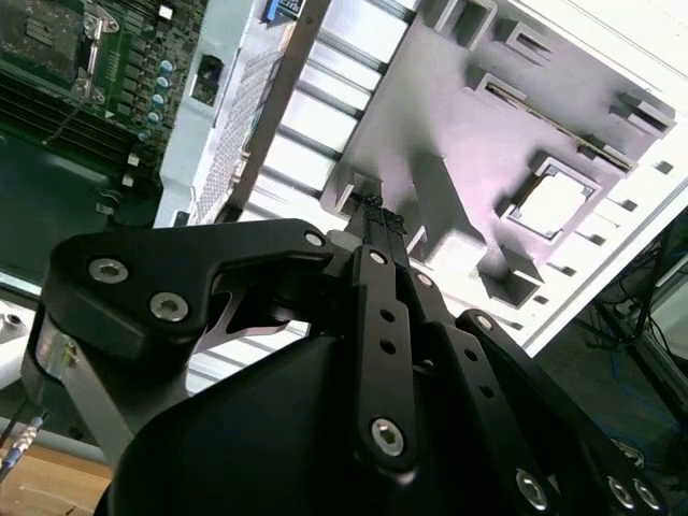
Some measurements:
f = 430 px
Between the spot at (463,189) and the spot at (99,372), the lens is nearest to the spot at (99,372).
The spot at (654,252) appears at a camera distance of 1.228m.
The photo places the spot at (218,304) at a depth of 0.097m.
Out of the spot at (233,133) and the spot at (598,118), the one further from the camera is the spot at (598,118).
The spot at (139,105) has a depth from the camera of 0.330m.
